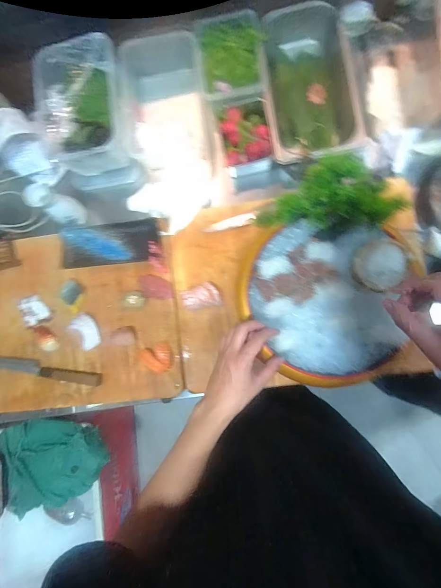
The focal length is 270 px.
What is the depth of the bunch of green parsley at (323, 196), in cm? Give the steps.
Edges: (257, 218), (407, 203)
Physical size ≈ 24.1 cm
Size in the image = √((407 - 257)² + (218 - 203)²) = 151 px
Depth = focal length · physical size / size in the image = 270 · 24.1 / 151 = 43.1 cm
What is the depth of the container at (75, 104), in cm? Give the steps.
Edges: (67, 40), (88, 176)
Physical size ≈ 29.8 cm
Size in the image = √((88 - 67)² + (176 - 40)²) = 138 px
Depth = focal length · physical size / size in the image = 270 · 29.8 / 138 = 58.3 cm
